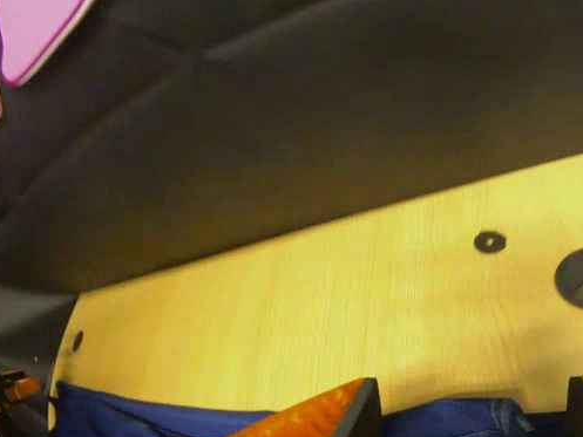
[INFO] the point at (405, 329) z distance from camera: 221 millimeters
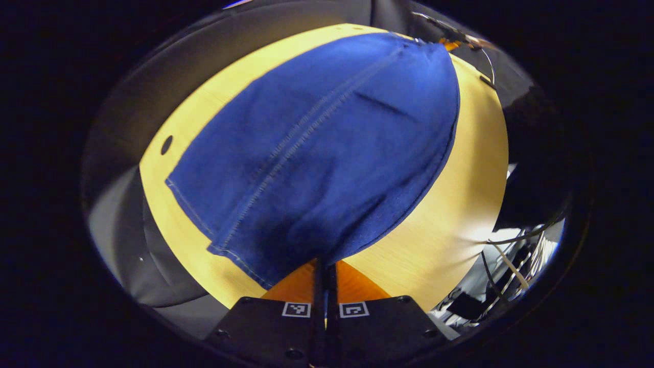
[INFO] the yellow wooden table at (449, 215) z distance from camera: 164 millimeters
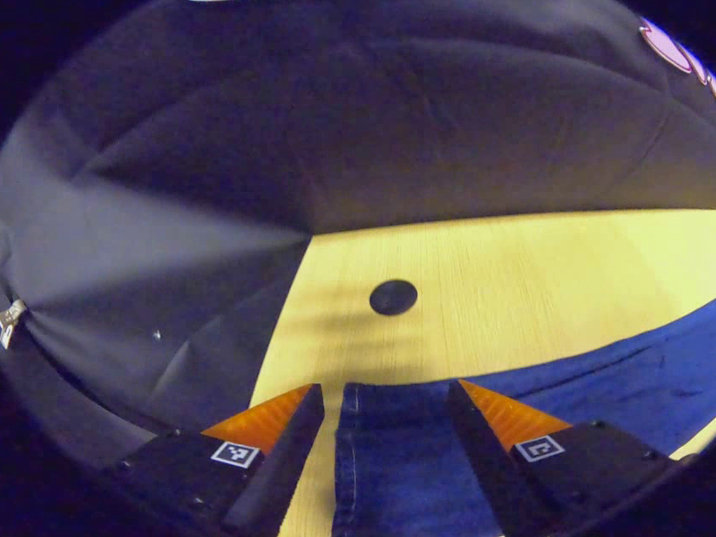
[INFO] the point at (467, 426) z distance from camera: 104 millimeters
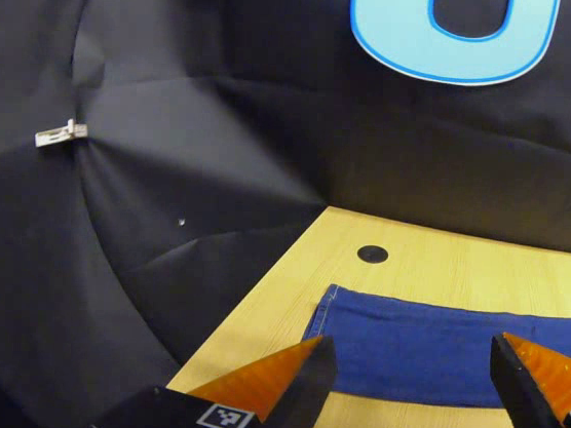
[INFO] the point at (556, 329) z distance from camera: 296 millimeters
